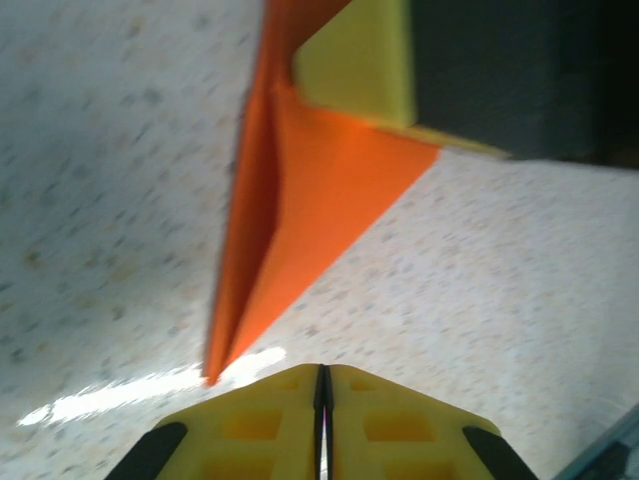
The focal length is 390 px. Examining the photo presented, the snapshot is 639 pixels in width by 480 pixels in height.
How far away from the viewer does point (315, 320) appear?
15.0cm

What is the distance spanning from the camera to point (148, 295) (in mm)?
113

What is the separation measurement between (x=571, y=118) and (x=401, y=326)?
0.113 meters

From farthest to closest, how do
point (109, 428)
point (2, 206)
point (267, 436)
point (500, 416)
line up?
point (500, 416) → point (109, 428) → point (2, 206) → point (267, 436)

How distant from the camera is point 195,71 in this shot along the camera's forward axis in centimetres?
11.2

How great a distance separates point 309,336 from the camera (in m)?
0.149

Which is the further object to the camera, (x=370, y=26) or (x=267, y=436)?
(x=370, y=26)

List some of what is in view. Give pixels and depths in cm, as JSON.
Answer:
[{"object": "speckled table", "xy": [111, 200], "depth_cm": 10.4}]

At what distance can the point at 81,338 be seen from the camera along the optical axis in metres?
0.104

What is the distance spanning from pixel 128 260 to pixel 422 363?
145 mm

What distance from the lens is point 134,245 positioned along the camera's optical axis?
10.9 centimetres

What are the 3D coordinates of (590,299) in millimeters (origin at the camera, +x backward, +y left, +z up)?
(-308, -217, -48)

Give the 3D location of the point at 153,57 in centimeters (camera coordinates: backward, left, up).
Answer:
(-10.5, 4.5, 4.9)

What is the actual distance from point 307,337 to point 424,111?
0.306ft

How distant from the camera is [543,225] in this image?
24.5 centimetres

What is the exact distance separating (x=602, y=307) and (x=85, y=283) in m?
0.378

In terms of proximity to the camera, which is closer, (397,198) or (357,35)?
(357,35)

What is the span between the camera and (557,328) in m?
0.279
